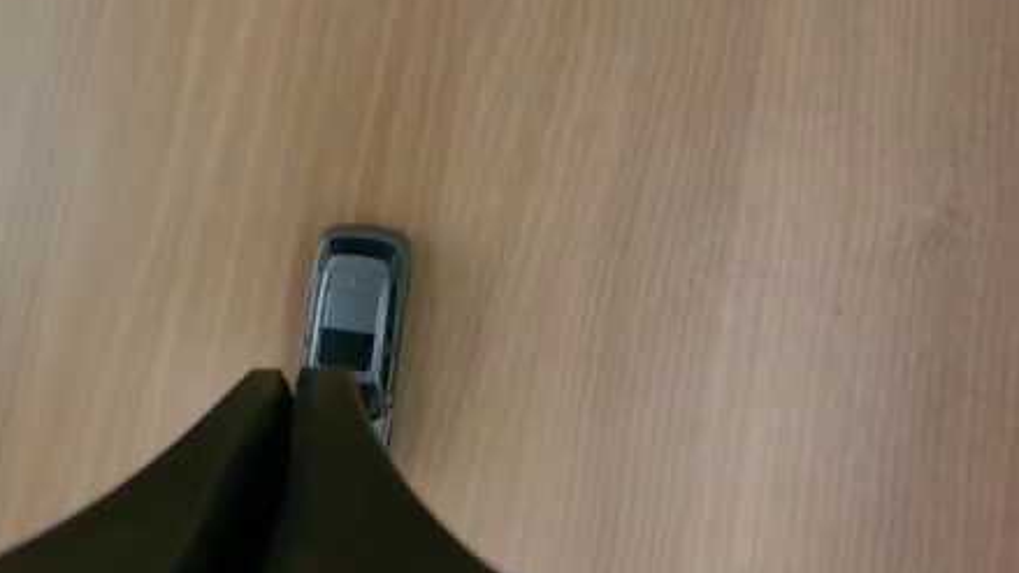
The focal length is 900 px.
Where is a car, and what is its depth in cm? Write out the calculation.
Location: (363, 263)
Edge pixels: (309, 326), (399, 338)
Apparent span = sqrt((399 - 309)^2 + (338 - 326)^2) = 91 px
Actual span: about 2.3 cm
Depth = focal length * actual span / apparent span = 900 * 2.3 / 91 = 22.7 cm
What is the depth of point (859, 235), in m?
0.254
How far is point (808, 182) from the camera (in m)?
0.255
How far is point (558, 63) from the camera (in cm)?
25.7
